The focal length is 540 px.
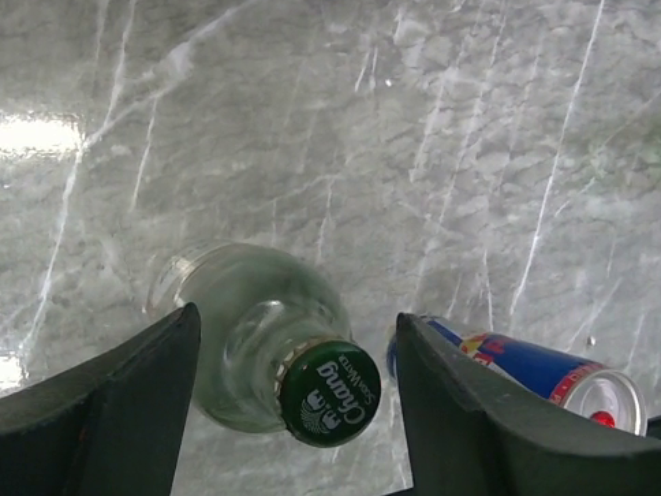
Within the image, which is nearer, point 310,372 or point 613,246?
point 310,372

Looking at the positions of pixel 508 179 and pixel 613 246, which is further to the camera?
pixel 613 246

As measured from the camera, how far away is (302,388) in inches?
4.96

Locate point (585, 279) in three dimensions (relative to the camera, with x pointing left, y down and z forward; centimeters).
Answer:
(-18.6, 2.3, 39.3)

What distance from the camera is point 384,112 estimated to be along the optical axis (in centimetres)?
32.1

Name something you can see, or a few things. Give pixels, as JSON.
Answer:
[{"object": "short clear bottle", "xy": [253, 339]}]

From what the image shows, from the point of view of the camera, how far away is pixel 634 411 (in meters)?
0.224

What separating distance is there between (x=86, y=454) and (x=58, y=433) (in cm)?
1.1

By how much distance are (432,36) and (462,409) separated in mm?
296

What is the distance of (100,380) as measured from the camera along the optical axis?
3.55 inches

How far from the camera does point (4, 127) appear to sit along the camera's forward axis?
24.3 centimetres

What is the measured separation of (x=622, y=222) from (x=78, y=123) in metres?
0.375

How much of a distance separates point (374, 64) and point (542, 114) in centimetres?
13.1

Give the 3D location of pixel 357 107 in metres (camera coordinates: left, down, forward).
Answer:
(-0.015, -0.082, 0.313)

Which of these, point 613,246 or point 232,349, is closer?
point 232,349

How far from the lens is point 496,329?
0.363 m

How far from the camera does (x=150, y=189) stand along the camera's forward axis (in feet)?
0.885

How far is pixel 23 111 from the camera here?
0.245 m
